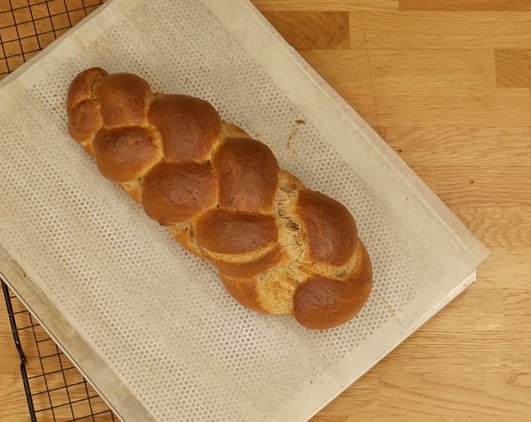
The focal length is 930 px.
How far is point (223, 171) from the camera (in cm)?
77.5
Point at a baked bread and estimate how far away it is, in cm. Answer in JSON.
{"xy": [223, 199], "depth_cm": 77.4}
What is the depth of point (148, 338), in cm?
84.1
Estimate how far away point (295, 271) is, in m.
0.790
